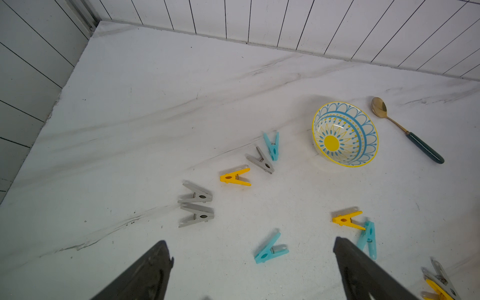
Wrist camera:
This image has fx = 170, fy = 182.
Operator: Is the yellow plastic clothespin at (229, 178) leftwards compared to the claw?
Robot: yes
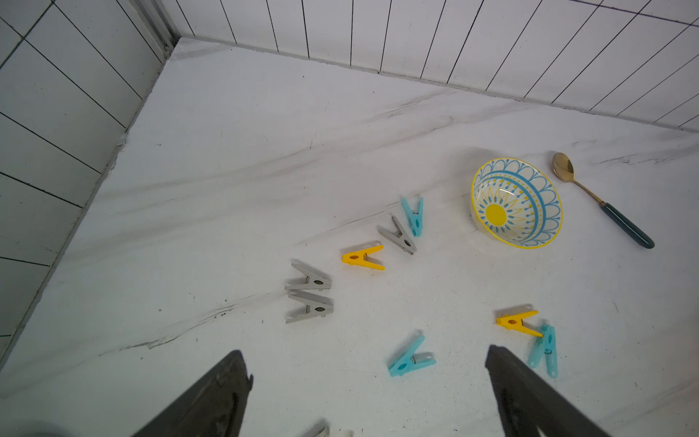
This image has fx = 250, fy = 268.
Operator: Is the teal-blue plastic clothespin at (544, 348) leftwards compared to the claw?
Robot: no
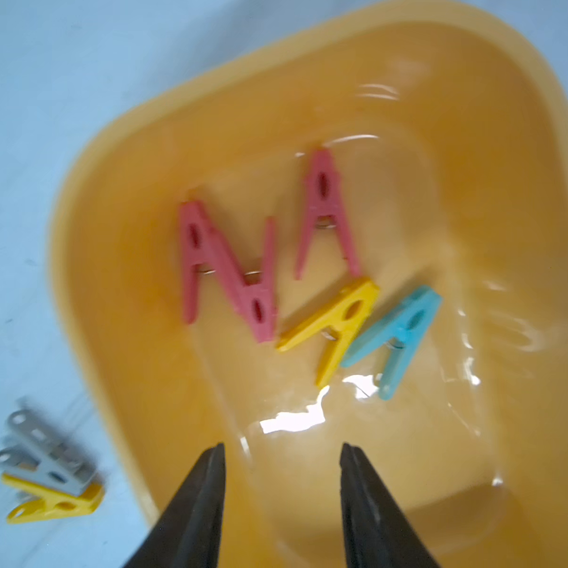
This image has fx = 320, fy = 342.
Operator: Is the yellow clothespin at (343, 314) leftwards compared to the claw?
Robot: no
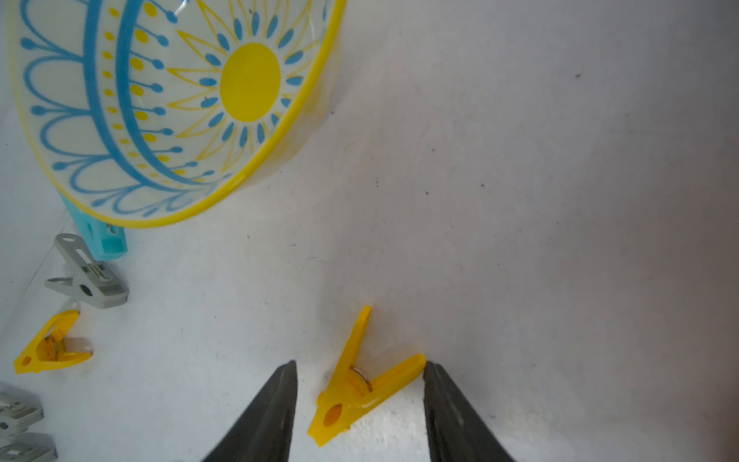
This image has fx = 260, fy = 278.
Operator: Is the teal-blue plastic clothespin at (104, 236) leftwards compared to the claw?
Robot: yes
